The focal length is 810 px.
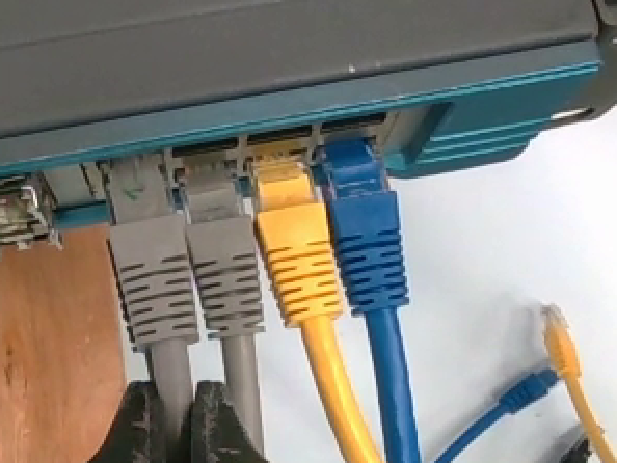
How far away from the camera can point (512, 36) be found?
0.147 meters

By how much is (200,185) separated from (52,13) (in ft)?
0.135

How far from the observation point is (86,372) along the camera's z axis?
1.354 ft

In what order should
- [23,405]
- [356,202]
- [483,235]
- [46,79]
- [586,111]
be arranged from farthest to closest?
[483,235] → [23,405] → [586,111] → [356,202] → [46,79]

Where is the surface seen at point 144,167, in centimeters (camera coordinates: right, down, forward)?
(-3.0, -1.2, 14.7)

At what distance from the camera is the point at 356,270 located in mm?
156

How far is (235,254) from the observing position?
0.501 feet

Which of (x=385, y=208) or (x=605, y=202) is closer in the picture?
(x=385, y=208)

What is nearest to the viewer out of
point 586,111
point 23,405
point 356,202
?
point 356,202

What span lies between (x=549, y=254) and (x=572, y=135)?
0.072 m

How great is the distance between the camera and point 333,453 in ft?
1.375

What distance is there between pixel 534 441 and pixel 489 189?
0.139 m

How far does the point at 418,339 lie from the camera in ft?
1.449

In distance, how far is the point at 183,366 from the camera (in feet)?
0.450

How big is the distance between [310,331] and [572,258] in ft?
1.131

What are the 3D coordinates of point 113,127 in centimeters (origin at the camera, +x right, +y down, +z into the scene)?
(-3.3, -1.7, 13.5)

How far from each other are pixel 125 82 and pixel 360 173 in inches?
1.98

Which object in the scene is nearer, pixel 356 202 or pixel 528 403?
pixel 356 202

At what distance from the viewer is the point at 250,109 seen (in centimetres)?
13.9

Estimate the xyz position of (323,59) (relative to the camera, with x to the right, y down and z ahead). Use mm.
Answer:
(2, -29, 142)

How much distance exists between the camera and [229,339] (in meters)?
0.150

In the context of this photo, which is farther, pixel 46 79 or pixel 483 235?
pixel 483 235
